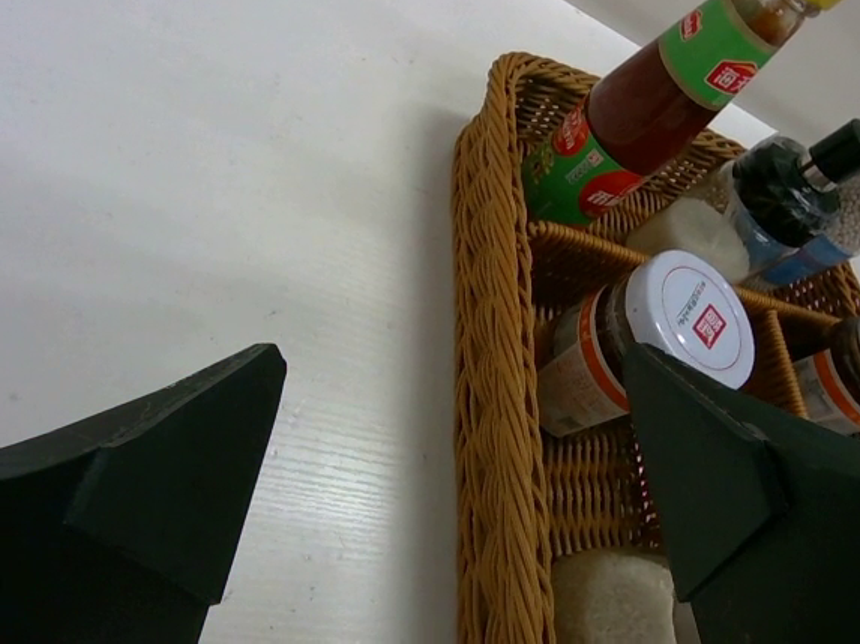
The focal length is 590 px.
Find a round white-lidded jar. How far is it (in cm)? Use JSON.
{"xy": [676, 305], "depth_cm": 22.7}
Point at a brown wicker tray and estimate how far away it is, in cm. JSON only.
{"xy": [542, 497], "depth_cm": 21.0}
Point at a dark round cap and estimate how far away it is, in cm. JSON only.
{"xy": [851, 149], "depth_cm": 27.8}
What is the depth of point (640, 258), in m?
0.296
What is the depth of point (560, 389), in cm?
26.1
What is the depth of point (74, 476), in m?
0.073
